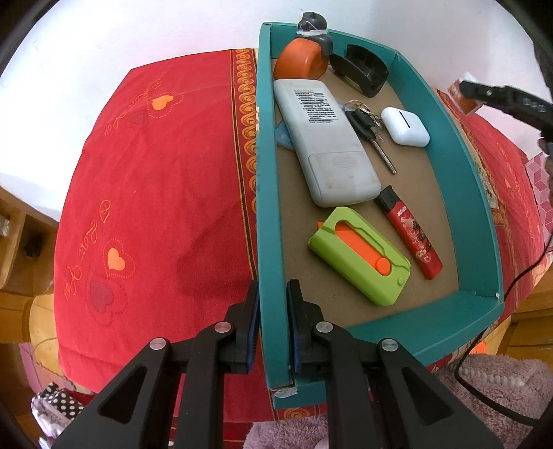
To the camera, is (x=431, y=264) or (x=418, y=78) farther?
(x=418, y=78)

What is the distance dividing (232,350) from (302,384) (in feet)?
0.105

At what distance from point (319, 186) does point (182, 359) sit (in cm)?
11.9

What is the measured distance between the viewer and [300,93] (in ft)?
0.507

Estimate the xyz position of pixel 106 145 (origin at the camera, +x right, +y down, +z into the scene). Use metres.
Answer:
(-0.174, -0.090, 0.152)

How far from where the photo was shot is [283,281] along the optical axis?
8.2cm

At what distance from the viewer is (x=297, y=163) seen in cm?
15.7

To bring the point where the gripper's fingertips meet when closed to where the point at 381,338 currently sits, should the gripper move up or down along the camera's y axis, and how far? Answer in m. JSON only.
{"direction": "down", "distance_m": 0.029}

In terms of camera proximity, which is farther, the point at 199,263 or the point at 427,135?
the point at 427,135

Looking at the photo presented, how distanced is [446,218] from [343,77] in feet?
0.661

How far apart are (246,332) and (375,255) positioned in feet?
0.305

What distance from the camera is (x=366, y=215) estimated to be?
0.150 metres

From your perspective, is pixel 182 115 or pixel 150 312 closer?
pixel 150 312

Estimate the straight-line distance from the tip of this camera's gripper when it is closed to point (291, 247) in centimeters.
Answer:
2.8

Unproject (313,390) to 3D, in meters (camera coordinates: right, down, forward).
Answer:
(0.015, 0.065, 0.069)

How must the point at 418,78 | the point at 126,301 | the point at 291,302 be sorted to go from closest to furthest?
1. the point at 291,302
2. the point at 126,301
3. the point at 418,78

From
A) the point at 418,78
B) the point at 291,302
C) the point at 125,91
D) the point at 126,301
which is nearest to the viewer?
the point at 291,302

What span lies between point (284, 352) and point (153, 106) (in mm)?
245

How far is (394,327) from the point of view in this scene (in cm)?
11.5

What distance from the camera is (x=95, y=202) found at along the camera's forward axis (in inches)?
5.33

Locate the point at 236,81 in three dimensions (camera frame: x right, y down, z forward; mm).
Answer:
(-43, -163, 184)

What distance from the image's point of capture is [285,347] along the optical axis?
7.4 cm

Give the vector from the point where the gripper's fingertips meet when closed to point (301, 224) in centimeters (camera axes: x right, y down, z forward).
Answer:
(1.8, -4.0, 1.3)

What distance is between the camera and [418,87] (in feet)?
0.529

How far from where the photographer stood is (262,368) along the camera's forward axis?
115 mm

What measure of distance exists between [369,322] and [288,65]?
0.235 meters

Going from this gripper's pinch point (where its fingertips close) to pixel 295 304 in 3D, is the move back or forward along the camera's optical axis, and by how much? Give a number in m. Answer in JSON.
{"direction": "back", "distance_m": 0.040}
